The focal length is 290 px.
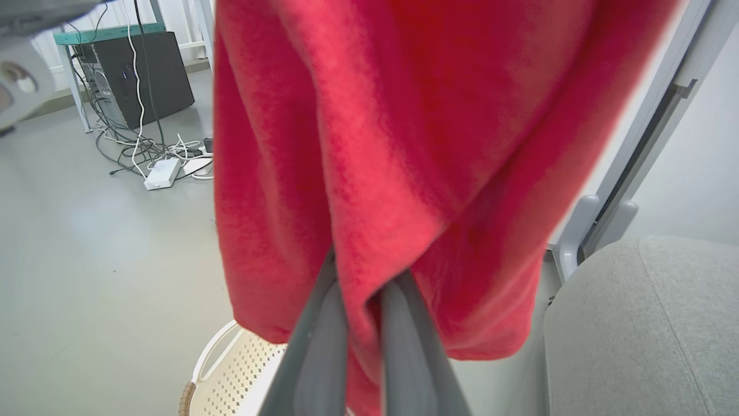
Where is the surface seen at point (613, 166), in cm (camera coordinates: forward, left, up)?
(58.6, -53.2, 8.3)

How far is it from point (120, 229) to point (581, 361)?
1.228 meters

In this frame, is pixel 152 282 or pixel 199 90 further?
pixel 199 90

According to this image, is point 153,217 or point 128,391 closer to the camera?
point 128,391

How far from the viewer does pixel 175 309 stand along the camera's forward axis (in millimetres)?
664

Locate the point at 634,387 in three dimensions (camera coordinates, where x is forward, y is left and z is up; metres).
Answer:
(0.257, -0.263, -0.179)

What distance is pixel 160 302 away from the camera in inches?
26.89

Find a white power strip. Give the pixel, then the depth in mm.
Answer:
(161,173), 1157 mm

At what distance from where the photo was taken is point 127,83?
1469 millimetres

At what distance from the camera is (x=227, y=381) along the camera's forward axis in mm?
454

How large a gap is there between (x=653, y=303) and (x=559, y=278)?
49.3 cm

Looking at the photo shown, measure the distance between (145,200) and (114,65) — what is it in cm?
92.4

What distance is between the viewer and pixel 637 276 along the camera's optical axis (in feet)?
1.091

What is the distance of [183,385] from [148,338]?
0.161 m

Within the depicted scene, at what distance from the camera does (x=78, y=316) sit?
0.645 metres

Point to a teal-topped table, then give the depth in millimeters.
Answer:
[101, 33], 1256 millimeters

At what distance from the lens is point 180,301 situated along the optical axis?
26.97 inches

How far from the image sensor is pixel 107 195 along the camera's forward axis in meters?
1.063

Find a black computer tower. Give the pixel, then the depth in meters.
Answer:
(168, 75), 1.748 meters

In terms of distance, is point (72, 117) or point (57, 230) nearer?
point (57, 230)
